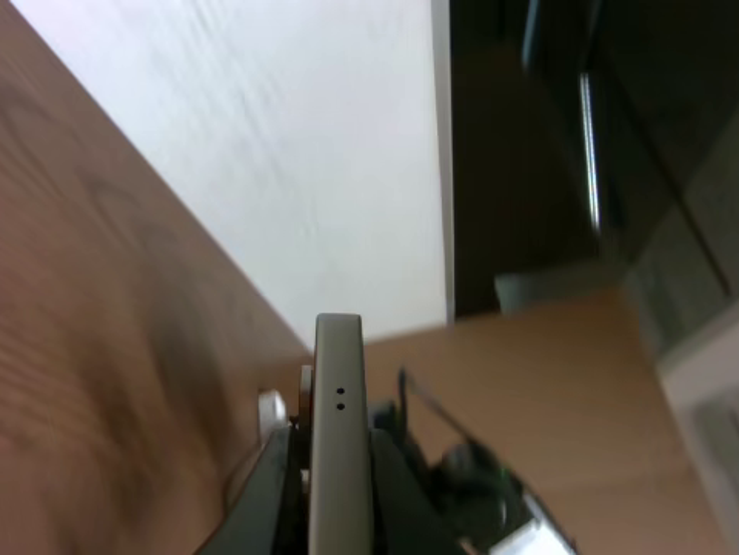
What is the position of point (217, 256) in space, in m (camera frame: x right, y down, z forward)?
(-0.238, -0.033, 0.772)

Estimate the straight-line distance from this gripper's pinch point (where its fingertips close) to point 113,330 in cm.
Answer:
43.0

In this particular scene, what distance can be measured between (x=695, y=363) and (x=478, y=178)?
4.749 feet

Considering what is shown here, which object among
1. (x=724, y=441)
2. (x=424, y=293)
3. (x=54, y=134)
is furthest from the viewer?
(x=724, y=441)

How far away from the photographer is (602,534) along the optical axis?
0.968 m

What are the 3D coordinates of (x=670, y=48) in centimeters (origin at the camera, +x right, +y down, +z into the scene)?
(150.9, -115.1, 256.5)

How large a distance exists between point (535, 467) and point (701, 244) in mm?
2054

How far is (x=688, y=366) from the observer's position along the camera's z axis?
2306mm

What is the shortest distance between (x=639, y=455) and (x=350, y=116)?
2.914ft

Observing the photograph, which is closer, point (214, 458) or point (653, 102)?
point (214, 458)

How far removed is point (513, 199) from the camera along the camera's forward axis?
1560mm

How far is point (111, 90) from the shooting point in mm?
501

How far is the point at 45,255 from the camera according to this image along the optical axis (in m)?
0.384

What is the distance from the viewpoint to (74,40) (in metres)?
0.445

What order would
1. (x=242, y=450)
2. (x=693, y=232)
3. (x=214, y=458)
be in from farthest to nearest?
1. (x=693, y=232)
2. (x=242, y=450)
3. (x=214, y=458)

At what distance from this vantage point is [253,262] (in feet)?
2.810

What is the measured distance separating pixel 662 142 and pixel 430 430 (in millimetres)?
2383

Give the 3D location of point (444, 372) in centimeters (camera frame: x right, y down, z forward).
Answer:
(17.3, 22.2, 118.4)

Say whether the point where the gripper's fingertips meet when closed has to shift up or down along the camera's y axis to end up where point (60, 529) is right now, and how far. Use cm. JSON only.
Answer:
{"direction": "down", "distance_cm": 14.5}

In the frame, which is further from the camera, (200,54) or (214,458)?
(214,458)

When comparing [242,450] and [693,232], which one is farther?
[693,232]

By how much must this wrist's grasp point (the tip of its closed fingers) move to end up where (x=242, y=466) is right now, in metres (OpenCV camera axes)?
(-0.175, 0.233, 0.602)

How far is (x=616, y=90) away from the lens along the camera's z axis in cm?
293.3

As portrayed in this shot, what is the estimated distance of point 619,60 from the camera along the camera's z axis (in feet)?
9.396

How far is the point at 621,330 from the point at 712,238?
175.2cm

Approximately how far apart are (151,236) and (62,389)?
23.8 centimetres

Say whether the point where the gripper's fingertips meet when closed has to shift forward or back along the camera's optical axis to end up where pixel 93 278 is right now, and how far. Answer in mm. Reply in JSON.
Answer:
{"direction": "forward", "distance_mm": 347}
